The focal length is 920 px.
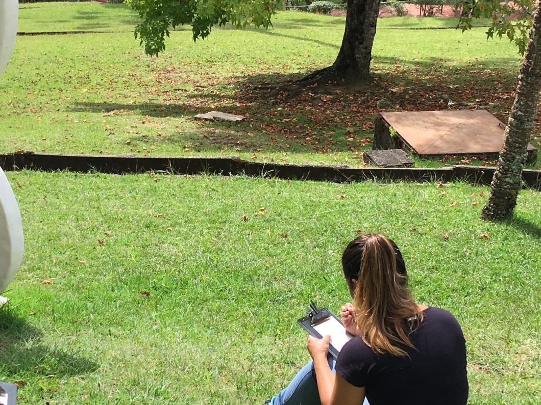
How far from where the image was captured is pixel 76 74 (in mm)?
17579

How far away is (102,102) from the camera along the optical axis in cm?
1530

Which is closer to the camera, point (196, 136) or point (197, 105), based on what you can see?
point (196, 136)

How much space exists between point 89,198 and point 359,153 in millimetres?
3972

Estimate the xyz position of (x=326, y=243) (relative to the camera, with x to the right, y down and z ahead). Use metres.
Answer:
(0.46, 0.34, 7.96)

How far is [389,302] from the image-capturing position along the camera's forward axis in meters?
4.06

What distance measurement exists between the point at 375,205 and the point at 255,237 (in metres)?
1.56

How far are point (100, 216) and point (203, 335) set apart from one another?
9.07ft

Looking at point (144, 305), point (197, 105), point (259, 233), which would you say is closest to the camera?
point (144, 305)

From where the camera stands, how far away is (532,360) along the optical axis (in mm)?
5919

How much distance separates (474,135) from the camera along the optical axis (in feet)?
38.5

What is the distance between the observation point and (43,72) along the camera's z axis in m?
17.6

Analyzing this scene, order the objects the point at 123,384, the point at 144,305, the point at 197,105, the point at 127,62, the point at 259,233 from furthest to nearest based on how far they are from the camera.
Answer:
the point at 127,62
the point at 197,105
the point at 259,233
the point at 144,305
the point at 123,384

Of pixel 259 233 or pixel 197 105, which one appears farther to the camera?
pixel 197 105

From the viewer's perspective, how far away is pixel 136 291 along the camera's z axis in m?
6.90

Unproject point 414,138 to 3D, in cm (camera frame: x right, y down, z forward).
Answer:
(174, -79, 1149)

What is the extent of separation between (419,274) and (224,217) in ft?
6.65

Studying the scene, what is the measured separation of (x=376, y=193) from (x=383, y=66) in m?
8.89

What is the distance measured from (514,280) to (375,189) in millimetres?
2691

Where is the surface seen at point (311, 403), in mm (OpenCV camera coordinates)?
(197, 1003, 4698)

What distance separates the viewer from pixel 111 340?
602cm

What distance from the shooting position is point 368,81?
52.5 feet

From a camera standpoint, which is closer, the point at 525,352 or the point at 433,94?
the point at 525,352
